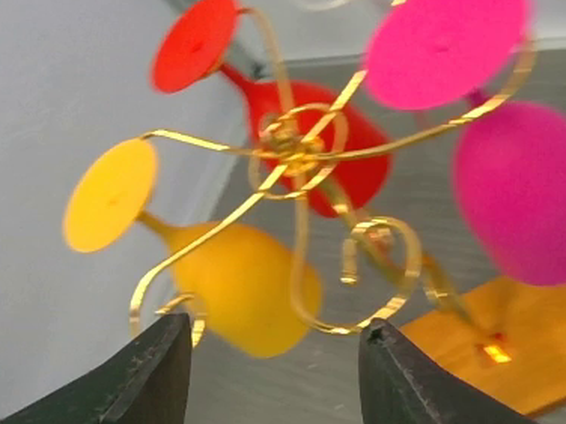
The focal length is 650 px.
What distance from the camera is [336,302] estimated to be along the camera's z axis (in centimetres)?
67.7

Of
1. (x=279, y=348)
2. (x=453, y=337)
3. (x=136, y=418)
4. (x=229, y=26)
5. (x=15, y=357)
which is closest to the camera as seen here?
(x=136, y=418)

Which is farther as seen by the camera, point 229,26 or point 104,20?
point 104,20

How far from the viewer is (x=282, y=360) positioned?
0.683 m

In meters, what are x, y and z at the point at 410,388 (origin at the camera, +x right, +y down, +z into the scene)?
(0.019, 0.027, 0.096)

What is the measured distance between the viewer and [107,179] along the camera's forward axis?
391 mm

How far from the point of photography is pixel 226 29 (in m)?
0.393

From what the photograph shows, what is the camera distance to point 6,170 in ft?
2.437

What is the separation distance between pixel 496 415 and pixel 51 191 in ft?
2.508

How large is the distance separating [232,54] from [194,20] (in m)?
0.543

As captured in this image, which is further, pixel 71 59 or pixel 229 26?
pixel 71 59

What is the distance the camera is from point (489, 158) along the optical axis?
32.3 cm

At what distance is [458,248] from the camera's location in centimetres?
62.7

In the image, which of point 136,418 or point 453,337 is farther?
point 453,337

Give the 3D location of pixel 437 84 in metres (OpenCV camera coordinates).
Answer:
(0.063, -0.052, 0.270)

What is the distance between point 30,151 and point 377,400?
0.721 meters

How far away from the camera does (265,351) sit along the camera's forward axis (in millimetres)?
457

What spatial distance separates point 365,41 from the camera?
83.8 cm

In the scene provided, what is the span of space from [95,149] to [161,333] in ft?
2.406

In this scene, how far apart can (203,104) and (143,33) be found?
13.4cm

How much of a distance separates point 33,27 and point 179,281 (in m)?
0.466

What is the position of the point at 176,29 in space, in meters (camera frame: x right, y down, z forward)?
(-0.069, -0.119, 0.433)

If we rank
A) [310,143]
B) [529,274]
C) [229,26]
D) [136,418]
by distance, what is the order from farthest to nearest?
[229,26] > [529,274] > [310,143] > [136,418]
